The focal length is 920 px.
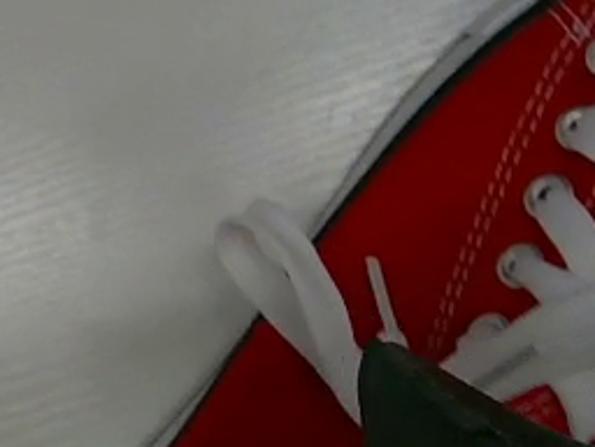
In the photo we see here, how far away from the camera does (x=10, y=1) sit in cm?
24.1

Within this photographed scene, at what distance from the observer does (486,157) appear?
0.21 meters

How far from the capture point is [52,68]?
24.1 cm

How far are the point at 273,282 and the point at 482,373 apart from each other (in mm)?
56

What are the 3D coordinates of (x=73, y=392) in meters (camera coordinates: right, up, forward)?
(-0.060, -0.045, 0.240)

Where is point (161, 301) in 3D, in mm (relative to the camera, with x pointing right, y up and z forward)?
(-36, -21, 241)

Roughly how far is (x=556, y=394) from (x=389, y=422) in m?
0.04

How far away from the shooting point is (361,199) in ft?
0.70

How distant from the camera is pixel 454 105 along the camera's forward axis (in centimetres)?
21.4

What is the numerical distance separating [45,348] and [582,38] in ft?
0.49

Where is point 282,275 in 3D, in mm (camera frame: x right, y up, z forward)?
(-4, -11, 203)

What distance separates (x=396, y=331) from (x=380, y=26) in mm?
87

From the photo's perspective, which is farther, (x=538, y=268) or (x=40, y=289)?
(x=40, y=289)

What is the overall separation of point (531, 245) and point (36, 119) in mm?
128

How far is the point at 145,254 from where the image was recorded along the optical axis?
241 mm

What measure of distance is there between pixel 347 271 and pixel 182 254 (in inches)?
2.08

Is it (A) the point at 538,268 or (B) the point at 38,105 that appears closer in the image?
(A) the point at 538,268

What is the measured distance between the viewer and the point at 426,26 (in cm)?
24.5

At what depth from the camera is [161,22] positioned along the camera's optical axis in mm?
242

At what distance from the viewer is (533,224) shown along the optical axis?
0.20 metres
